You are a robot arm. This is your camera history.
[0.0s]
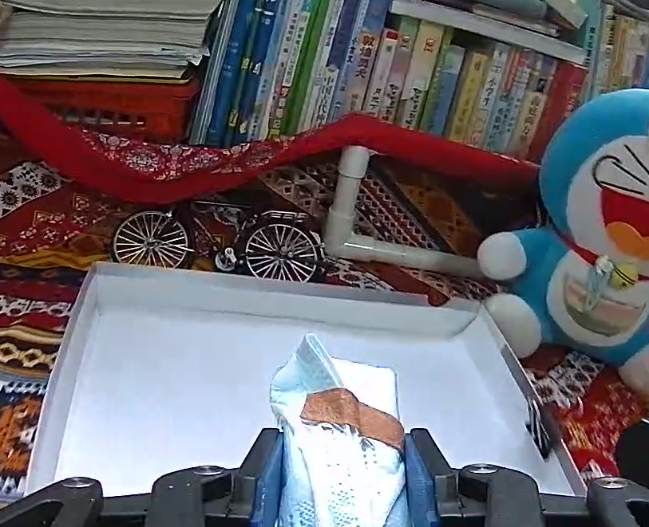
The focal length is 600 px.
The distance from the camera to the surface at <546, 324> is 0.477m.
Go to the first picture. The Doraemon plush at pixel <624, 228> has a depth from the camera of 0.414m.
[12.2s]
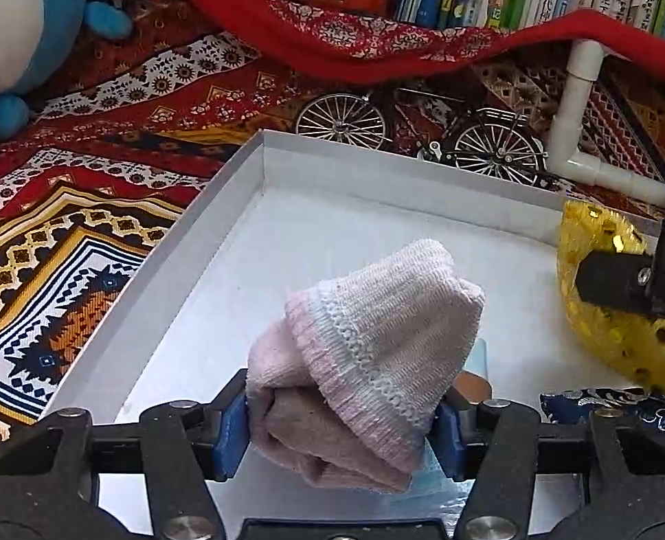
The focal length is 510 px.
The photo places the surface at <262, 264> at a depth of 0.239m.
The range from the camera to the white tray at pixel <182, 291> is 0.211m.
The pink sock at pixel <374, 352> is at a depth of 0.119m.
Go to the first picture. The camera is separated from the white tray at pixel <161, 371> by 0.364m.
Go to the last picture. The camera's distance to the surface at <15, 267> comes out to 0.213m.
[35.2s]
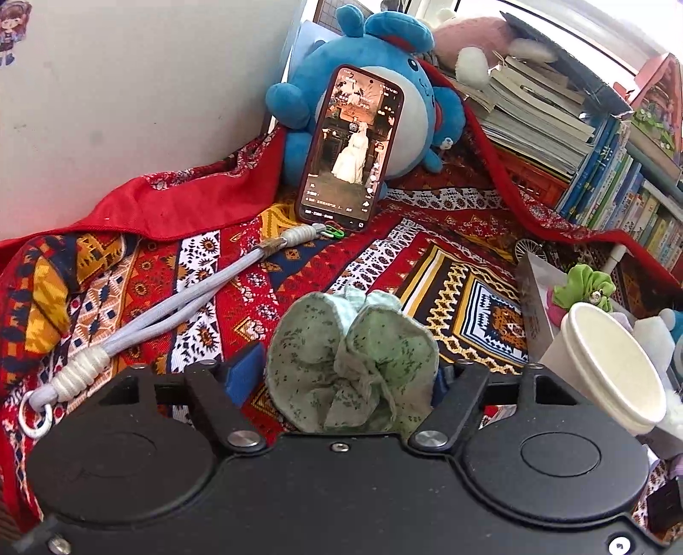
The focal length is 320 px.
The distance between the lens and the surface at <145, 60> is 0.159m.
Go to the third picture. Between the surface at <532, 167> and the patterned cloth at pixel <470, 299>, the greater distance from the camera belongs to the surface at <532, 167>.
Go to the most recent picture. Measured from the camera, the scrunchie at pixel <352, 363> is 0.121m away.
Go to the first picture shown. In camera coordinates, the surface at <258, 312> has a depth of 0.433m.
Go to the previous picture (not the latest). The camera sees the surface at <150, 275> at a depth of 0.184m.
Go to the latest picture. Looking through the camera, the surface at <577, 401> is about 0.066m away.
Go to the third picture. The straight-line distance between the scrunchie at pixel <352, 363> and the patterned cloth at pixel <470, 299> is 0.193m.
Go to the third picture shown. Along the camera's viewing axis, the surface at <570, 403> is 0.068m out.
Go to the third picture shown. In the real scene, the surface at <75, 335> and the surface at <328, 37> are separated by 0.393m, point to point.
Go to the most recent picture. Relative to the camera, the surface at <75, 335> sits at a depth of 0.123m.
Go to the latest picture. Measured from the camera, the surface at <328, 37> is 0.315m away.
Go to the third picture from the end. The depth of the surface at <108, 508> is 0.089m.
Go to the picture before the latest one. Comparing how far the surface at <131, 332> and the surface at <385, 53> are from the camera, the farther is the surface at <385, 53>.
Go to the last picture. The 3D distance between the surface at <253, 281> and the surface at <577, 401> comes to 0.192m.
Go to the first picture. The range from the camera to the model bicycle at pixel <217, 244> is 0.489m.
